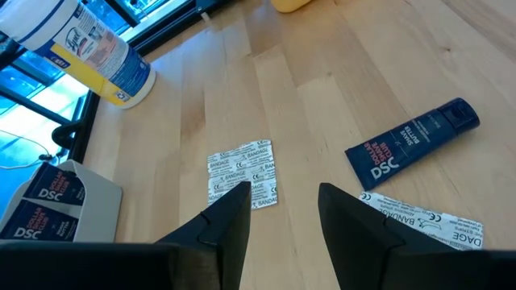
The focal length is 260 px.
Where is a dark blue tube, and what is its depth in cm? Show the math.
Location: (412, 144)
Opposite edges: (405, 122), (422, 156)
Apparent span = √((422 - 405)² + (156 - 122)²) = 38 px
Physical span ≈ 3.2 cm
Distance = focal length · physical span / apparent span = 260 · 3.2 / 38 = 21.9 cm
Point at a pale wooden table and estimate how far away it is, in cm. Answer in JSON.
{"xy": [322, 96], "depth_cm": 30.9}
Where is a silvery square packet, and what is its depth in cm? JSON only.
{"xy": [243, 174], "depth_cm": 31.0}
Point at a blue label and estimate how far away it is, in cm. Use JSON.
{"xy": [131, 73], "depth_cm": 46.8}
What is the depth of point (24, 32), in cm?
36.6
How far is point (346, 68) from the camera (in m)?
0.312
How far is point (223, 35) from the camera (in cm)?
47.6
